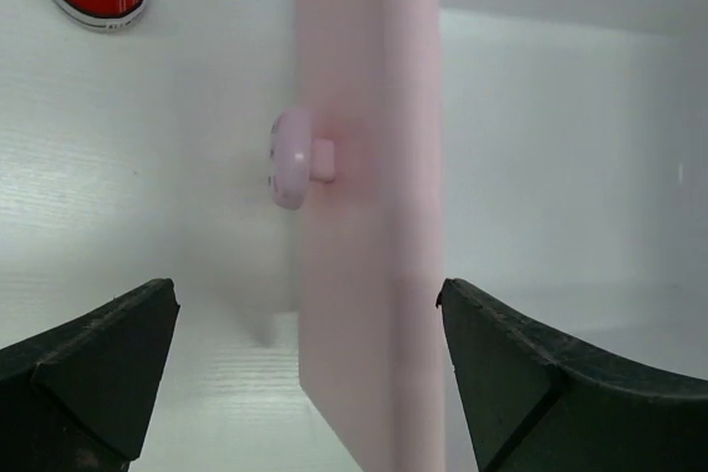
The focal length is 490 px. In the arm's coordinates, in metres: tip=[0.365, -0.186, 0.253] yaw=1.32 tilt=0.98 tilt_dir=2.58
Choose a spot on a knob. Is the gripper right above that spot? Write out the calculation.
Knob: pixel (291, 158)
Spot straight below the gripper: (189, 263)
Gap right in the picture ≈ 0.025 m
Gap up in the picture ≈ 0.055 m
Picture right, in the arm's axes = (cos(yaw), sin(yaw)) = (cos(1.32), sin(1.32)) = (0.248, 0.969)
Picture up, in the arm's axes = (-sin(yaw), cos(yaw)) = (-0.969, 0.248)
Move = gap right × picture right + gap up × picture up = 0.025 × (0.248, 0.969) + 0.055 × (-0.969, 0.248) = (-0.047, 0.038) m
New position = tip + move = (0.365, -0.186) + (-0.047, 0.038) = (0.318, -0.148) m
Distance to move = √((-0.047)² + 0.038²) = 0.060 m
Lined up (within 0.02 m)? 0.060 ≥ 0.02, so no
